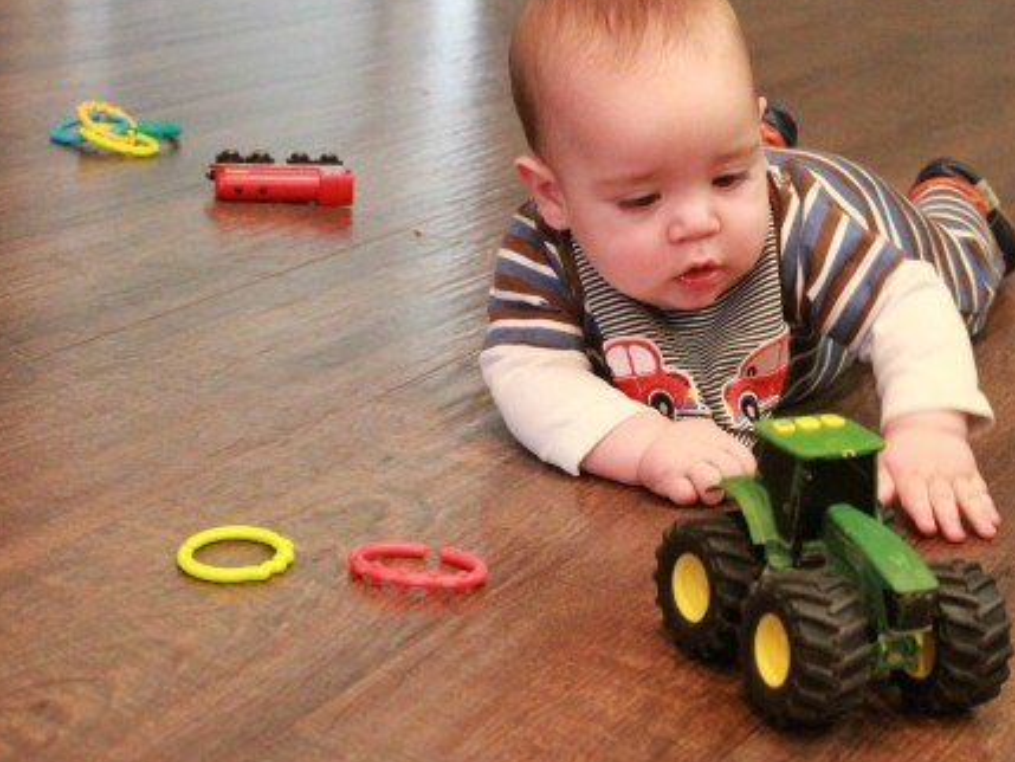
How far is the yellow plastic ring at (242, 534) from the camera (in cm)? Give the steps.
Edge pixels: (174, 555), (296, 554)
Real size ≈ 6.8 cm
Apparent size = √((296 - 174)² + (555 - 554)²) = 122 px
Focal length ≈ 2090 px
Distance = focal length × real size / apparent size = 2090 × 6.8 / 122 = 116.5 cm
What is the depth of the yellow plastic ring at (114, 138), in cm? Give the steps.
Edge pixels: (76, 116), (162, 147)
Real size ≈ 9.3 cm
Apparent size = √((162 - 76)² + (147 - 116)²) = 91 px
Distance = focal length × real size / apparent size = 2090 × 9.3 / 91 = 213.6 cm
